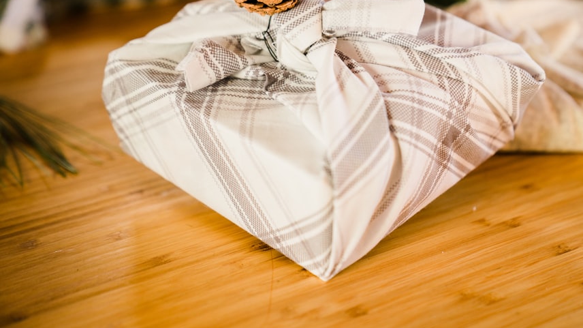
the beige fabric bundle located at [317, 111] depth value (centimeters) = 45
